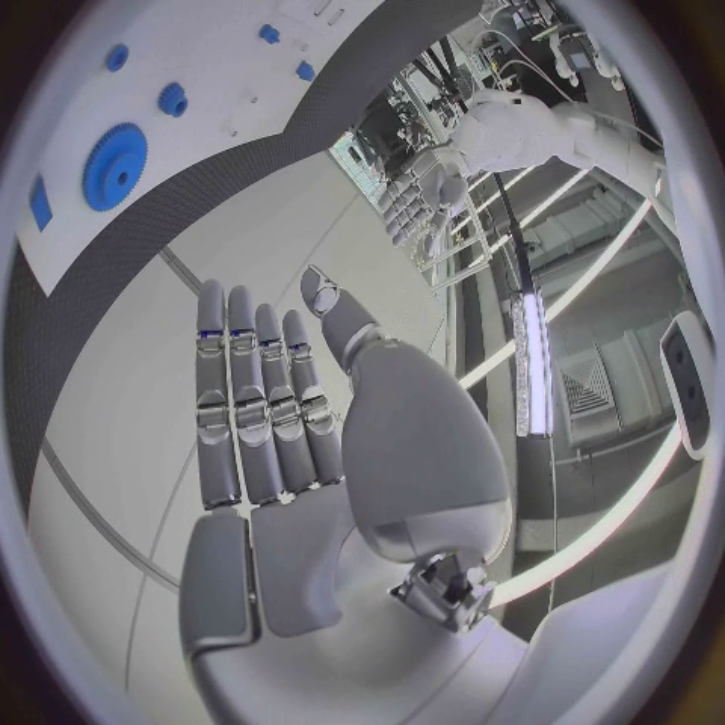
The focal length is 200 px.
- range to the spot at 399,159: 1491 millimetres
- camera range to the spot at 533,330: 511 millimetres
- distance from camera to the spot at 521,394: 510 millimetres
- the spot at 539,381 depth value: 481 millimetres
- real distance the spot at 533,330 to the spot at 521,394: 176 millimetres
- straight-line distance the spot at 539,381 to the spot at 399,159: 1844 millimetres
